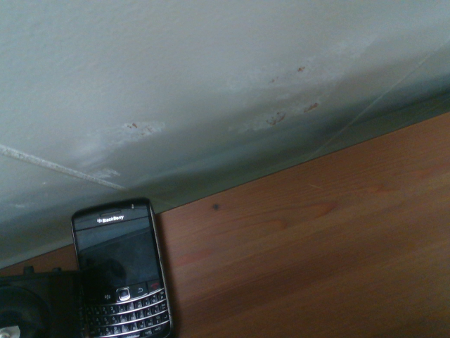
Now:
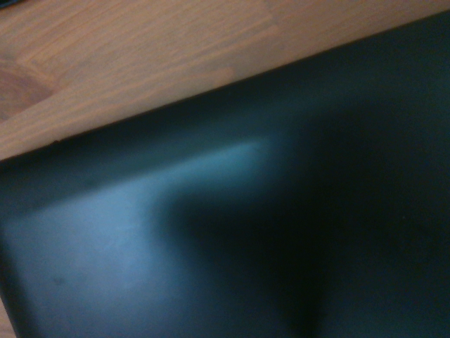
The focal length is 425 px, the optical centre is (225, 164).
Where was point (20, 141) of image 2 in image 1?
out of view
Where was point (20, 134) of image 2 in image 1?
out of view
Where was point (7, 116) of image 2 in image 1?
out of view
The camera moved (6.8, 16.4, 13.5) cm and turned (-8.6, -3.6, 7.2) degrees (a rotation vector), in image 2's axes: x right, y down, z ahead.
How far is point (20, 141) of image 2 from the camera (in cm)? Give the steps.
Same point in image 1: out of view, so can't triangulate
Depth by eye ≈ 18.9 cm
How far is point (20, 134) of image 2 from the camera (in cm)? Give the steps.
Same point in image 1: out of view, so can't triangulate
Depth by eye ≈ 18.9 cm
